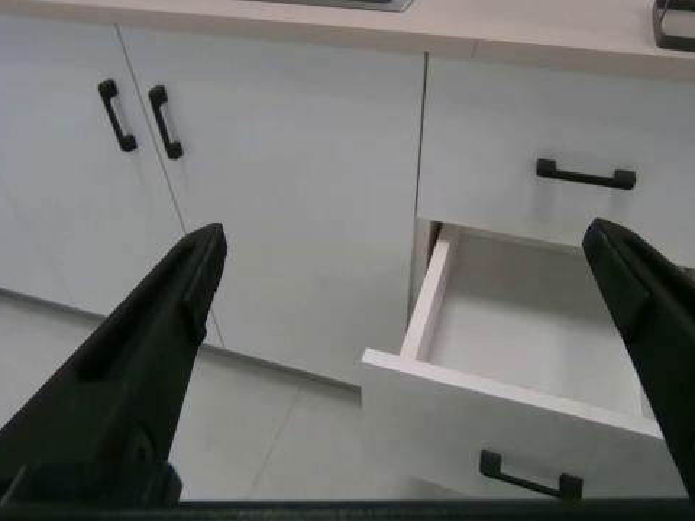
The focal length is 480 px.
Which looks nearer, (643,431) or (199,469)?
(643,431)

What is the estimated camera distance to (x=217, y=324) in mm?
937

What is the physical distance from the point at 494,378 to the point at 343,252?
0.917 ft

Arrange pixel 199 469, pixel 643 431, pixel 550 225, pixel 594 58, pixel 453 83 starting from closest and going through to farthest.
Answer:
pixel 643 431 < pixel 594 58 < pixel 453 83 < pixel 550 225 < pixel 199 469

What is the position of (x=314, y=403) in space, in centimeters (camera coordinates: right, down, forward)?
(-6.6, 30.4, 99.6)

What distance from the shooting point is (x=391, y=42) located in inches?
18.98

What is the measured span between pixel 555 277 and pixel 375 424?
42.7 centimetres

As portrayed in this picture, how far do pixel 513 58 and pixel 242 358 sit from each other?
85.2 cm

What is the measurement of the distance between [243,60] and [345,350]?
50.5 cm

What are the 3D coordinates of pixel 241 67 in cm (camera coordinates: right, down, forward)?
(-12.5, -22.9, 57.3)

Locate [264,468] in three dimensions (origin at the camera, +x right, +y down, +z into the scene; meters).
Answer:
(-0.158, 0.402, 0.910)

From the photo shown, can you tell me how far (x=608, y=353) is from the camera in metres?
0.650

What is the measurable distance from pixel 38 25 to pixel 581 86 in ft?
2.204

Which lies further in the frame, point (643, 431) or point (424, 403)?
point (424, 403)

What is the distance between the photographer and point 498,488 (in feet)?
1.679

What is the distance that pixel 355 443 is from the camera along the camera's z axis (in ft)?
3.062

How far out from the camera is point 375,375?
17.97 inches

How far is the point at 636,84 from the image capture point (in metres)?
0.437

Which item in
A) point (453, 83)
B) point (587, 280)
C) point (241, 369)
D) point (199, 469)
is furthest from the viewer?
point (241, 369)

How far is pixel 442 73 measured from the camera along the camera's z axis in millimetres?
495

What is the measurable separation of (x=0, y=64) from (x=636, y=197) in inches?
34.07

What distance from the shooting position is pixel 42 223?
91.7 centimetres

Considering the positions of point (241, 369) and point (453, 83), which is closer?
point (453, 83)
